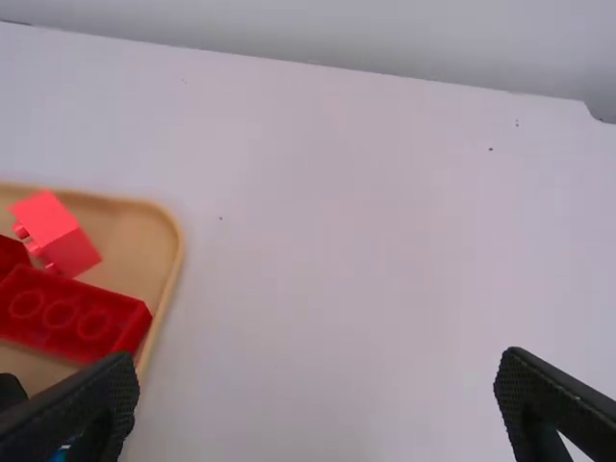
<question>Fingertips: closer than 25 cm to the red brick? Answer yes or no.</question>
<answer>Yes</answer>
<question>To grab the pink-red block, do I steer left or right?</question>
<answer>Left</answer>
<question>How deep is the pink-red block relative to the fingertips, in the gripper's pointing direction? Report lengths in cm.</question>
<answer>9.2 cm</answer>
